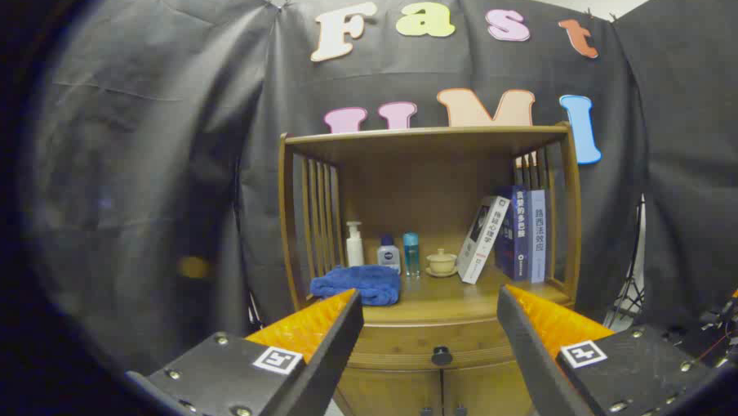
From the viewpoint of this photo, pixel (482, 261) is 23.1 in away.
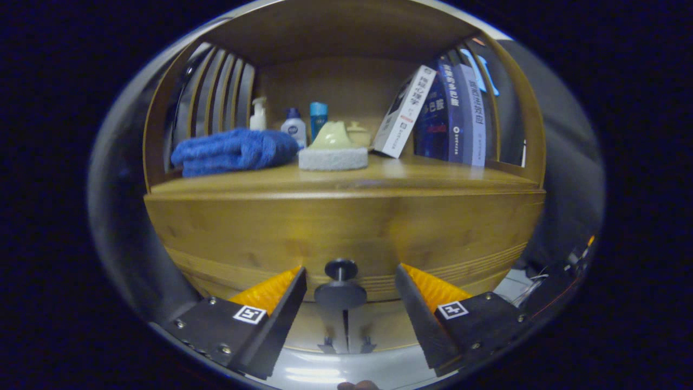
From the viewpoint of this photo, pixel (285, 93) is 15.2 in away.
